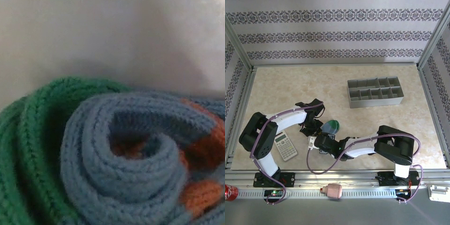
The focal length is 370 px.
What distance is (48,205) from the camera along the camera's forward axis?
0.217 feet

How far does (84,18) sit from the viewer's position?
74mm

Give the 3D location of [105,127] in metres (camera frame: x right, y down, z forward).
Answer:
(-0.001, 0.003, 0.072)

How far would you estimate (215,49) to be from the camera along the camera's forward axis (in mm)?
81

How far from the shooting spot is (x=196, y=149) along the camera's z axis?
0.278 feet

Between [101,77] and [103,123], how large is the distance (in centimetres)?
1.6

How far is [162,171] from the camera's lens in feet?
0.224

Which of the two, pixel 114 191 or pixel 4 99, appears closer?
pixel 114 191

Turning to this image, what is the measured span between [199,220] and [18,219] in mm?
34

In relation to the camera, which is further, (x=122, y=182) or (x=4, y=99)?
(x=4, y=99)

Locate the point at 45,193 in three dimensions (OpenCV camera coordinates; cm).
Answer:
(-1.2, 1.4, 6.7)

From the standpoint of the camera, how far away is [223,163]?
0.082m

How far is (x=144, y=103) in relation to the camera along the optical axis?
0.080m

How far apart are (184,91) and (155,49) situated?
15 millimetres

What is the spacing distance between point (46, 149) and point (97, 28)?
0.087 ft

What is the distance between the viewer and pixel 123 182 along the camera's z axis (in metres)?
0.066

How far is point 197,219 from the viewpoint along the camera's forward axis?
74 mm

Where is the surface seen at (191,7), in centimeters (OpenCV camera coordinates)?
(1.6, -2.1, 7.4)
